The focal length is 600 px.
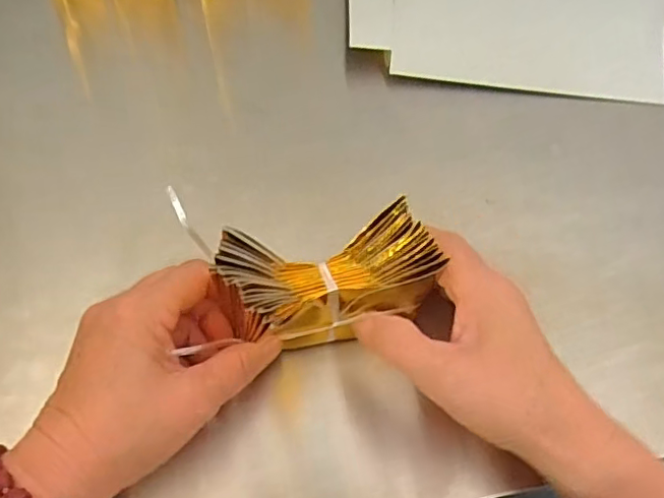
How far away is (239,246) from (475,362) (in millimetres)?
127

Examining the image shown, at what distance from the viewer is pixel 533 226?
16.13 inches

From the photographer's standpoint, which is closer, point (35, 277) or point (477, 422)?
point (477, 422)

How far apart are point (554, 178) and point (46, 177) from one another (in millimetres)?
352

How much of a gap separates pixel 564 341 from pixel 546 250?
2.52 inches

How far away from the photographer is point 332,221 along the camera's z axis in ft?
1.35

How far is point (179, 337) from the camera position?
33.0cm

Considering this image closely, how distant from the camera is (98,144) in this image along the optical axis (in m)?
0.43

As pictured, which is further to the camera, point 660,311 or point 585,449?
point 660,311

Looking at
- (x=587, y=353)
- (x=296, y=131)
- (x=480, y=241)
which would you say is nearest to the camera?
(x=587, y=353)

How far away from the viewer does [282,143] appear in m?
0.44

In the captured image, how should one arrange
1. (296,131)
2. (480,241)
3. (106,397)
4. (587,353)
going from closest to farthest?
1. (106,397)
2. (587,353)
3. (480,241)
4. (296,131)

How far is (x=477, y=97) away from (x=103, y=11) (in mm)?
325

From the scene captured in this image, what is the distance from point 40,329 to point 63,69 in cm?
23.3

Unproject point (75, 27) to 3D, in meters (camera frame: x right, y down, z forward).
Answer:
(-0.215, -0.186, 0.506)

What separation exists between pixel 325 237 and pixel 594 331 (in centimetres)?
17.6

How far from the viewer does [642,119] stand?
1.514 ft

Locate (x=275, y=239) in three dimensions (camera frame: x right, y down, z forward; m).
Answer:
(-0.038, -0.006, 0.402)

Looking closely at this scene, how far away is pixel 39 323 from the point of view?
35.0 cm

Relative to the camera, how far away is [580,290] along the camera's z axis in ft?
1.26

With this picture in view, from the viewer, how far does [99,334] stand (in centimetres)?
28.7

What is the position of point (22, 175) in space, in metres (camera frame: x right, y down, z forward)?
(-0.207, -0.049, 0.403)

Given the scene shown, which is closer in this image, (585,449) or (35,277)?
(585,449)
